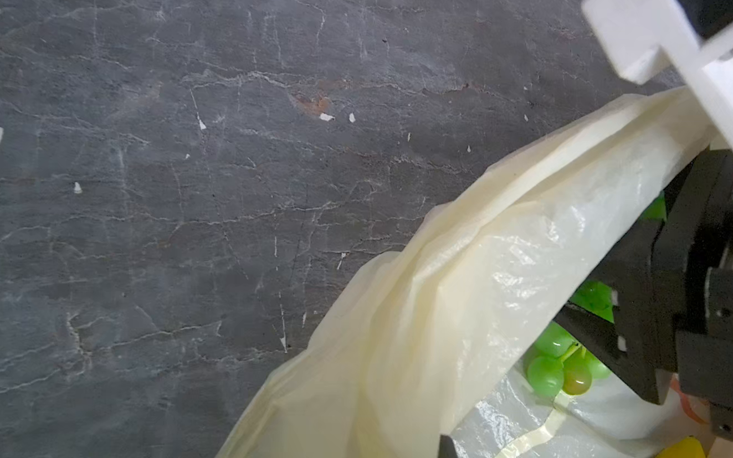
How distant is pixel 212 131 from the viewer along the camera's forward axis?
196mm

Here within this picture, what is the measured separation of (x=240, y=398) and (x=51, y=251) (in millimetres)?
88

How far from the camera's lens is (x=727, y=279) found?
80 millimetres

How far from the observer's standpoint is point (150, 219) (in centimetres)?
17.6

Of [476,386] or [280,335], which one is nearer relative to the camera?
[476,386]

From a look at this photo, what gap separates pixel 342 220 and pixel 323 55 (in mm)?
94

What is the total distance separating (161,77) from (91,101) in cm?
3.0

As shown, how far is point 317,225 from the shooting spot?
0.626ft

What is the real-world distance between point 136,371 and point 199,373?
21 mm

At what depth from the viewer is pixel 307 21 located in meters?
0.232

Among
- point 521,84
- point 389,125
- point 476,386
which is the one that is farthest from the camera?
point 521,84

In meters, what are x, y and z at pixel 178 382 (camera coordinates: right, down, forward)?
(-0.071, 0.057, 0.157)

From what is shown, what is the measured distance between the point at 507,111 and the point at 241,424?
8.98 inches

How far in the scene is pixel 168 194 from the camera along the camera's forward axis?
0.182 m

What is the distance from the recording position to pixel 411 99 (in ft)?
0.756

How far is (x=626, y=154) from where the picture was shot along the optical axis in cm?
10.1

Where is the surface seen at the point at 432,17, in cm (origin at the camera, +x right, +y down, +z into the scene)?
(4.7, -13.4, 25.9)

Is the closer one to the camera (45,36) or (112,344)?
(112,344)

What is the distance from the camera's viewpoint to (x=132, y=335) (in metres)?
0.160

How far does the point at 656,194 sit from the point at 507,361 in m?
0.066

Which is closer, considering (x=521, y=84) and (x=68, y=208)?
(x=68, y=208)

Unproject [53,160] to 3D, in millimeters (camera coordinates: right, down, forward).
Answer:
(-123, -25, 177)

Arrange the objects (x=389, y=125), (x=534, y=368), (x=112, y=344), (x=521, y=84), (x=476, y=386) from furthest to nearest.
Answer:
(x=521, y=84)
(x=389, y=125)
(x=534, y=368)
(x=112, y=344)
(x=476, y=386)
